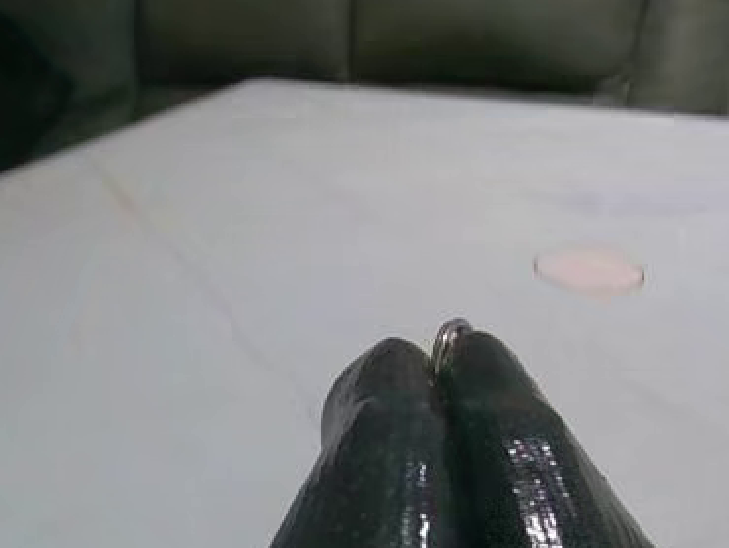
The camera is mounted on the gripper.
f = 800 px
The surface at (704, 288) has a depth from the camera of 0.35 meters.
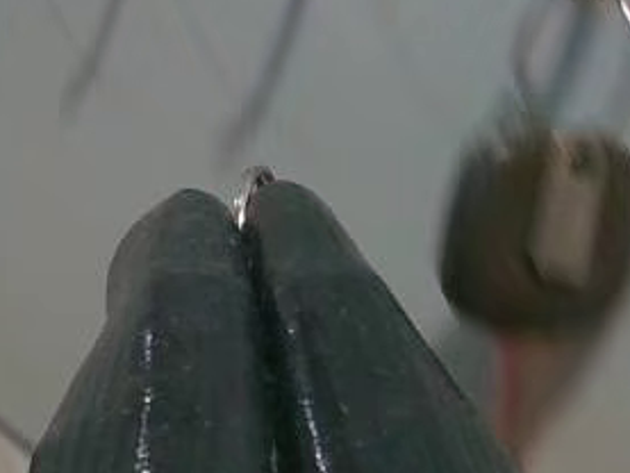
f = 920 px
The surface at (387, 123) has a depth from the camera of 0.18 meters.
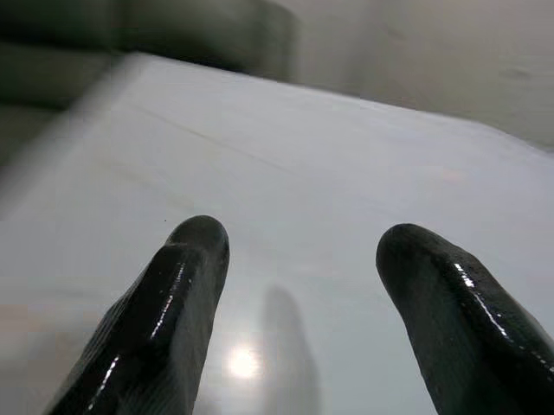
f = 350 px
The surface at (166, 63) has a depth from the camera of 0.70 meters.
